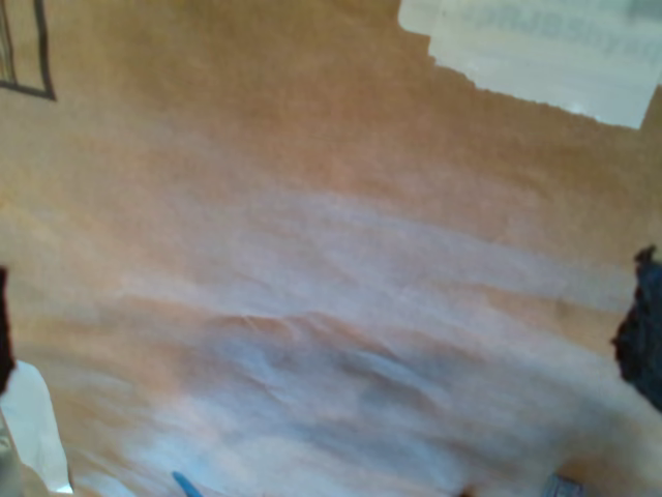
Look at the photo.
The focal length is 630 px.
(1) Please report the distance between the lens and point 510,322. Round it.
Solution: Around 21 cm.
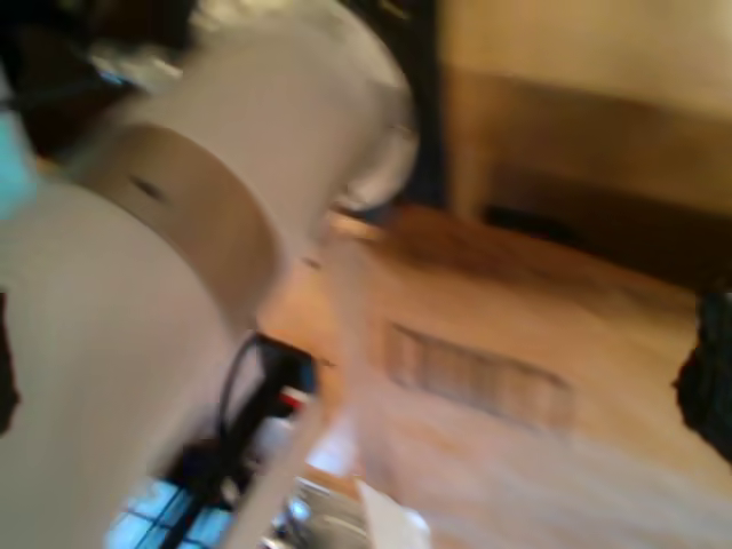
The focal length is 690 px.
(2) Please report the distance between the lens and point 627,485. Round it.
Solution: Around 33 cm.
